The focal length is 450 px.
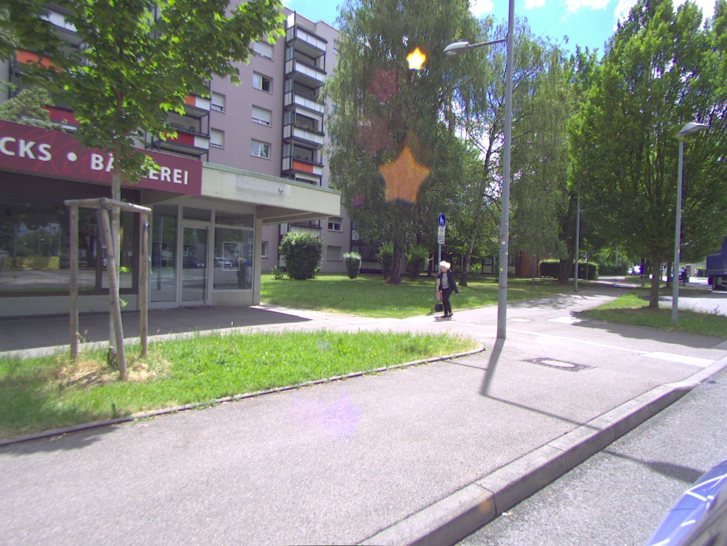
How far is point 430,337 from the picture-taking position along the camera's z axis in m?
7.83

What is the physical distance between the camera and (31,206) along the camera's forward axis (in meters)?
14.6

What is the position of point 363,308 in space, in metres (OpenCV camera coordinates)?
(-0.01, 1.02, 13.61)

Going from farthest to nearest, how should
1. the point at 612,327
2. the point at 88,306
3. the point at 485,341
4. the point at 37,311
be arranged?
1. the point at 612,327
2. the point at 88,306
3. the point at 37,311
4. the point at 485,341

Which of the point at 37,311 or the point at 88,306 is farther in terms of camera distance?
the point at 88,306

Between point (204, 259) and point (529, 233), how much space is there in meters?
18.1

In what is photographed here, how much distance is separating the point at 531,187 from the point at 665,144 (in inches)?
448

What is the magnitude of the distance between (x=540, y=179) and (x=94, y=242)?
23.7 m

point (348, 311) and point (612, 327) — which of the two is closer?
point (612, 327)

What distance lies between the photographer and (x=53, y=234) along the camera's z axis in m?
16.9

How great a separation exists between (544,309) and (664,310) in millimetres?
3551

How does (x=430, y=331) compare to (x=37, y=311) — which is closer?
(x=430, y=331)

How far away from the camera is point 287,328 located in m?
9.62

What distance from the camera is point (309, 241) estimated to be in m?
27.0

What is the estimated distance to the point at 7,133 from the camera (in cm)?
711

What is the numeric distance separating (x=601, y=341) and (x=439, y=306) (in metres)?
4.64

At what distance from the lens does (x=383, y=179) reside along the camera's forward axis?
23023mm

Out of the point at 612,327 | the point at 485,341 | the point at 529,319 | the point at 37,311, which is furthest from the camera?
the point at 529,319

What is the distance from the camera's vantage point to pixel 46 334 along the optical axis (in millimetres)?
7881

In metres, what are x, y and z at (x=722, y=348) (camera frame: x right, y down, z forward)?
(6.81, 1.38, 9.01)

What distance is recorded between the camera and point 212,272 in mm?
15709

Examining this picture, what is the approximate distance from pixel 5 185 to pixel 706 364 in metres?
13.6

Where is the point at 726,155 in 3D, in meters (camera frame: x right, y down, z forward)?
(10.67, -3.33, 13.90)
